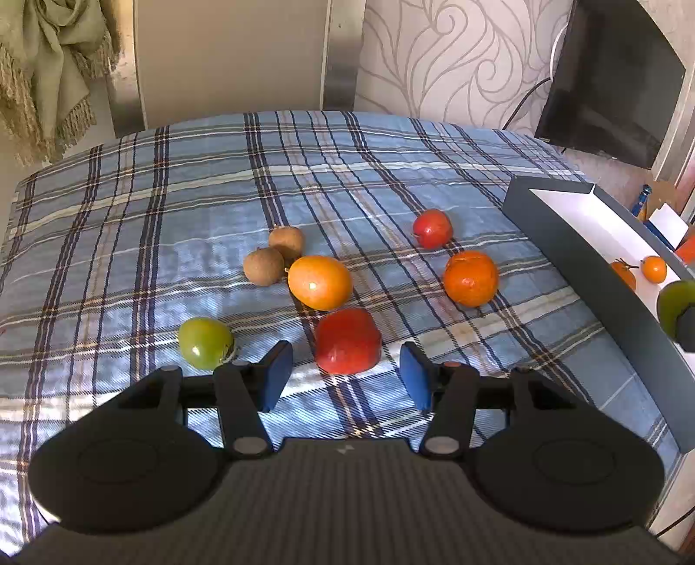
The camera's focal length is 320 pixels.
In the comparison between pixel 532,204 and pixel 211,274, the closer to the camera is pixel 211,274.
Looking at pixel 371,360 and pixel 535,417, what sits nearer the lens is pixel 535,417.
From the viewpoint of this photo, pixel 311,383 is 16cm away.
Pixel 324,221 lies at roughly 26cm from the camera.
